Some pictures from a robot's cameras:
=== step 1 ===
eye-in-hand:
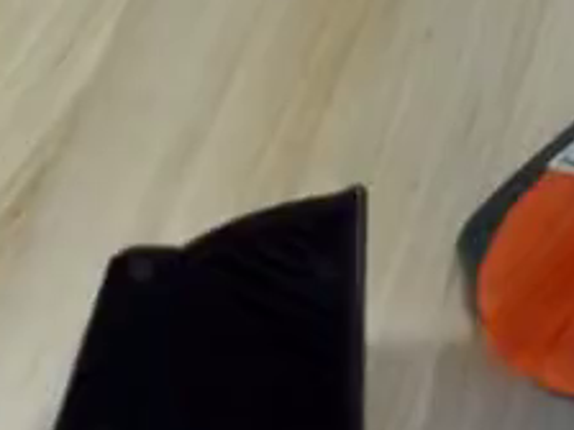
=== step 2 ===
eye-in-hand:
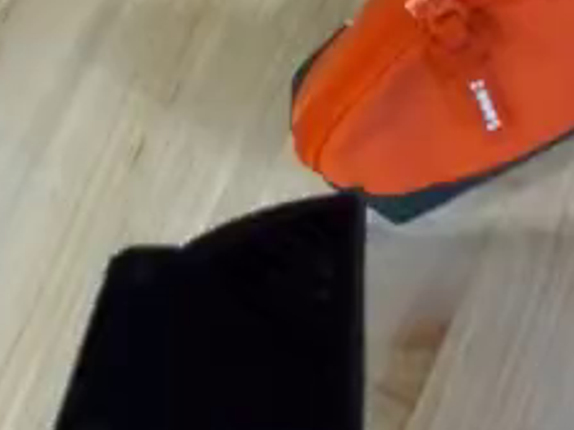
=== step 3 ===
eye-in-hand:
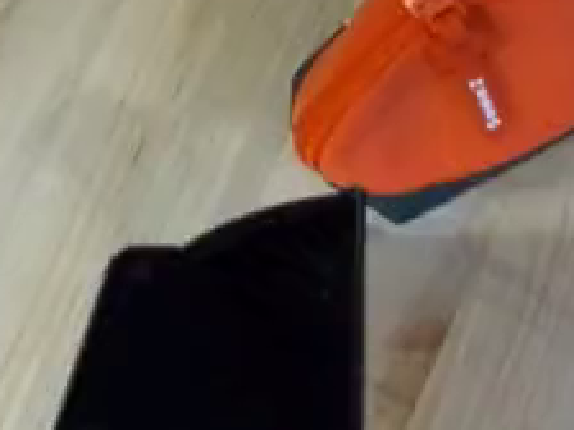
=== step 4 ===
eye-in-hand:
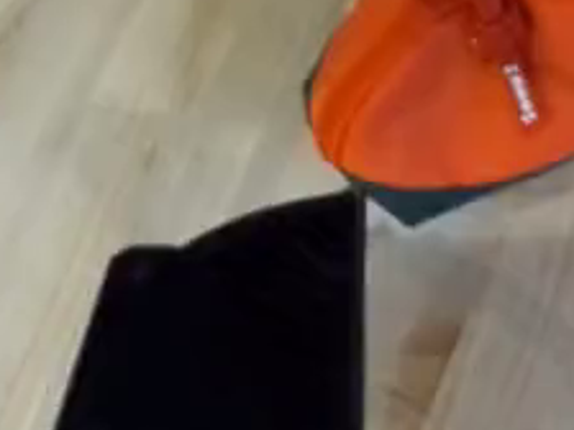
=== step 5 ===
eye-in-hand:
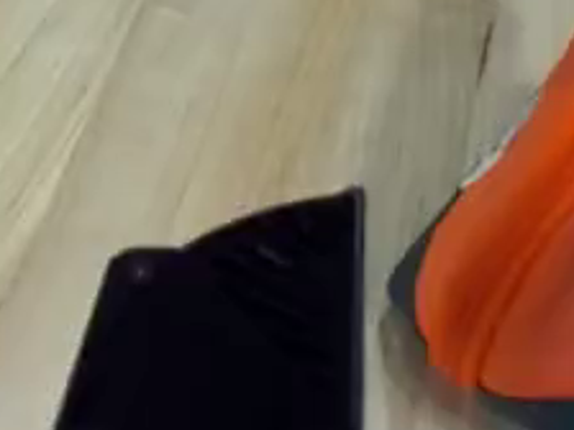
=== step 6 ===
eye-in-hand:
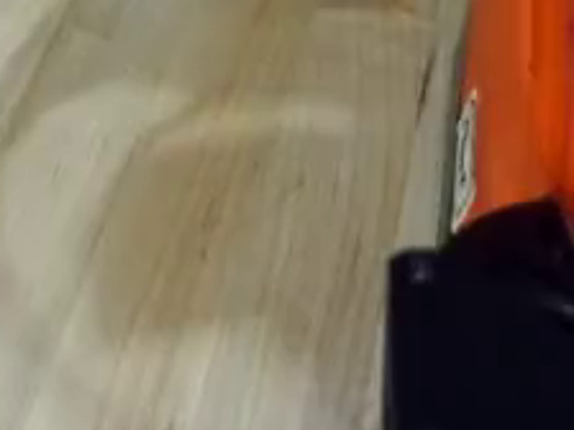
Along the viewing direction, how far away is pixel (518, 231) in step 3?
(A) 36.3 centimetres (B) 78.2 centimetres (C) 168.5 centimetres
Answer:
(A)
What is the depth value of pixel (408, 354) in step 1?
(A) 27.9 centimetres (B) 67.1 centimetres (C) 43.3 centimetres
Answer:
(A)
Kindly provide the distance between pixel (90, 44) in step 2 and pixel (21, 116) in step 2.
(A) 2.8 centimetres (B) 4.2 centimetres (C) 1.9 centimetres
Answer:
(B)
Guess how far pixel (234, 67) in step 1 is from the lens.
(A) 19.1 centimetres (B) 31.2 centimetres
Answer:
(B)
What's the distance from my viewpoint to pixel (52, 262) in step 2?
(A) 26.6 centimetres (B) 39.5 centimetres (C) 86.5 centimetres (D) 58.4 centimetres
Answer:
(B)
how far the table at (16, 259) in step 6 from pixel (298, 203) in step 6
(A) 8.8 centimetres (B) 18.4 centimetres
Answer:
(A)
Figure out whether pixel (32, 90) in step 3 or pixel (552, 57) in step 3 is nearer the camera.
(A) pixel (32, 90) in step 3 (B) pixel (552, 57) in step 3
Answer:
(B)
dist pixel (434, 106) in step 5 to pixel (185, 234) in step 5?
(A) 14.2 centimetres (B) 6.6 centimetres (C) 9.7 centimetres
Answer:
(C)
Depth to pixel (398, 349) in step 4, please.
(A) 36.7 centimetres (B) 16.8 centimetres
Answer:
(A)
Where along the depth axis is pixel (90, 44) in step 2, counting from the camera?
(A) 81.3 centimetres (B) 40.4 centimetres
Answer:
(B)
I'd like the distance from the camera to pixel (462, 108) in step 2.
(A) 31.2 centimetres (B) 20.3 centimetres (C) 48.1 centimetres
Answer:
(A)
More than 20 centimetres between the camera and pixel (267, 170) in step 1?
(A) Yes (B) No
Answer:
(A)
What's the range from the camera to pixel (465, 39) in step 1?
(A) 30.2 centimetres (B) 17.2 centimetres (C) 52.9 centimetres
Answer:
(A)
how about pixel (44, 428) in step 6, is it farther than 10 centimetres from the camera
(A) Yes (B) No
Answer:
(A)
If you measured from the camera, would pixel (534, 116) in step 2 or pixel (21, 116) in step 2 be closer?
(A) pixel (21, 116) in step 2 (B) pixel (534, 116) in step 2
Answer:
(B)
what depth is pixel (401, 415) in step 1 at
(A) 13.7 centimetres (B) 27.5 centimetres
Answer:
(B)
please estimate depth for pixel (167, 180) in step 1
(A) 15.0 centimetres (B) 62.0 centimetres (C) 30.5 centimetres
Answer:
(C)
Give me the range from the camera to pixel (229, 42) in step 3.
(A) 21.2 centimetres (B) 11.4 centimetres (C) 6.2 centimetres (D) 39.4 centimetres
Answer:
(D)
